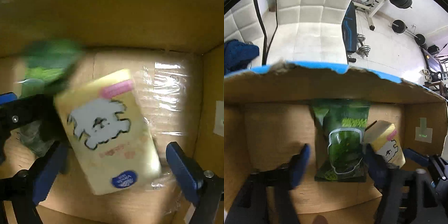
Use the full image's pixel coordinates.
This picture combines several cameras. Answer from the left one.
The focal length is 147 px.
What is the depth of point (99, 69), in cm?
14.2
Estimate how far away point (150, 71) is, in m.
0.138
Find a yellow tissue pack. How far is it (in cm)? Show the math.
Position in the image: (109, 132)
Edge pixels: (73, 149), (145, 122)
Apparent size = √((145 − 73)² + (149 − 122)²) = 77 px
Real size ≈ 6.4 cm
Depth = focal length × real size ÷ apparent size = 147 × 6.4 ÷ 77 = 12.2 cm
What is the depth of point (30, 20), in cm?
8.1
